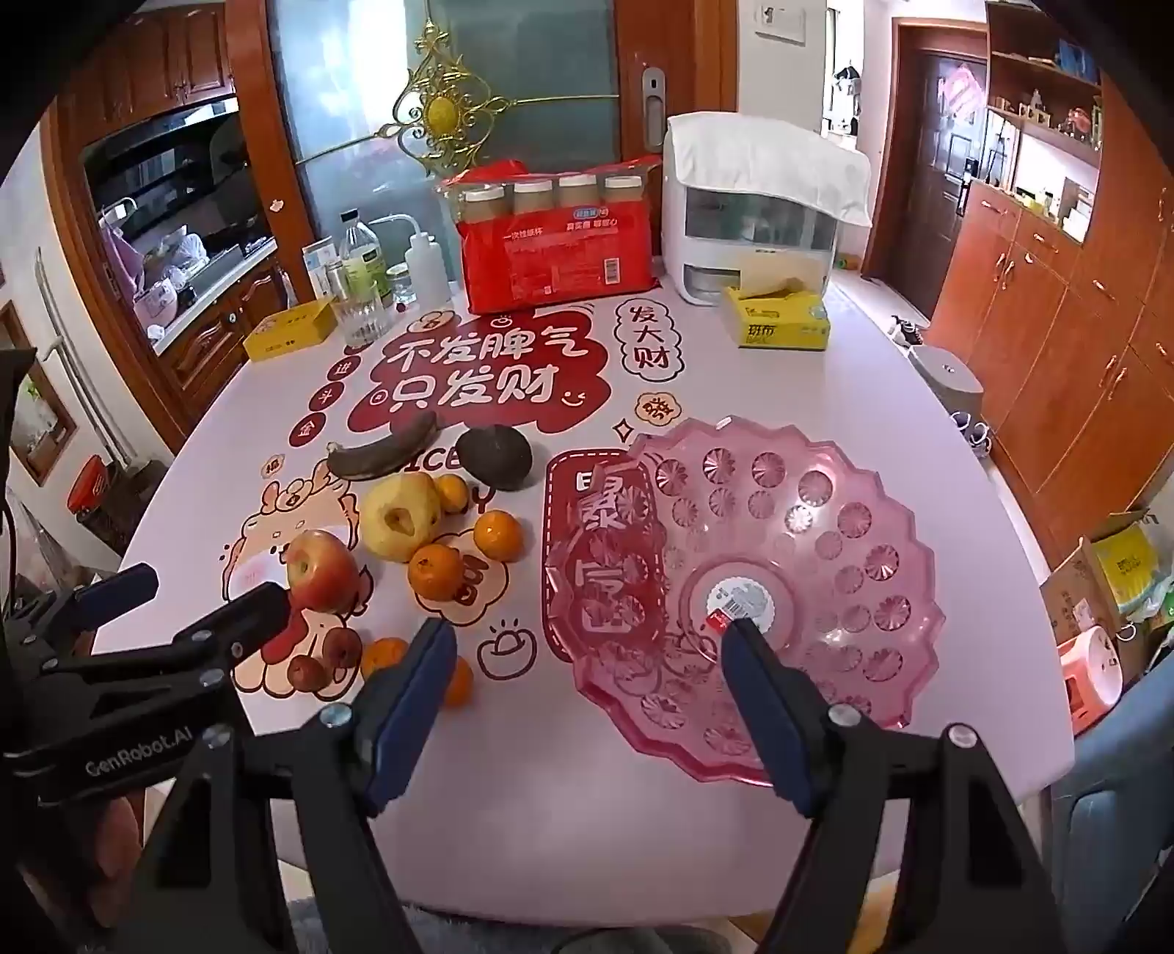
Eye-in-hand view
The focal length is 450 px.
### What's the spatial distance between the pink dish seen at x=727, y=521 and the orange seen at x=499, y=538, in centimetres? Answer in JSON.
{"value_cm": 18.2}

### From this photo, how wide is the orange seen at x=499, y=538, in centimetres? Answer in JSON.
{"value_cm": 3.9}

